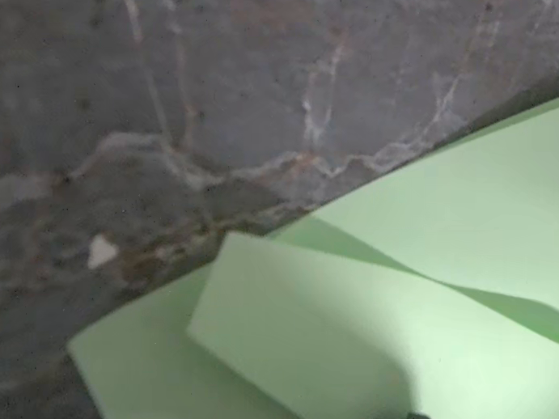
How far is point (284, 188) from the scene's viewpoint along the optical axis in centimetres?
7.1

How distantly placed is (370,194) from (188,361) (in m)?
0.031

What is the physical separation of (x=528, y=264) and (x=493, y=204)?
2.0 centimetres

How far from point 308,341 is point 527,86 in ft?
0.172

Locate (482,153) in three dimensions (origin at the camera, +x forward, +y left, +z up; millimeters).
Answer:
(84, -34, 9)

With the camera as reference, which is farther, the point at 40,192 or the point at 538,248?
the point at 538,248

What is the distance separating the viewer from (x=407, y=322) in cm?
9.1

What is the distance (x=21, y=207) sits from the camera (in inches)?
2.35

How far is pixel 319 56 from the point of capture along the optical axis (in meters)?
0.066

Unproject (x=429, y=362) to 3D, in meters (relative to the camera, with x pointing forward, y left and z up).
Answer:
(0.097, -0.028, -0.025)

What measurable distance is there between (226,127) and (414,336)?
50 mm

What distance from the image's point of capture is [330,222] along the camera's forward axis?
0.077 meters

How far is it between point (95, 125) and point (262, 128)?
0.018 m

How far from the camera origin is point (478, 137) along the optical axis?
8.2cm

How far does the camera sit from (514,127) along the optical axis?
8.5 centimetres

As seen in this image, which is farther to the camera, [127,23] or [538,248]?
[538,248]

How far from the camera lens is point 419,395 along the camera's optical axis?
0.098 metres

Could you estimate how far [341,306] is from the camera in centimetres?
8.3

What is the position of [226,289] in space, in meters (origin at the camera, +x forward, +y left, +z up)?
(0.073, 0.006, -0.009)
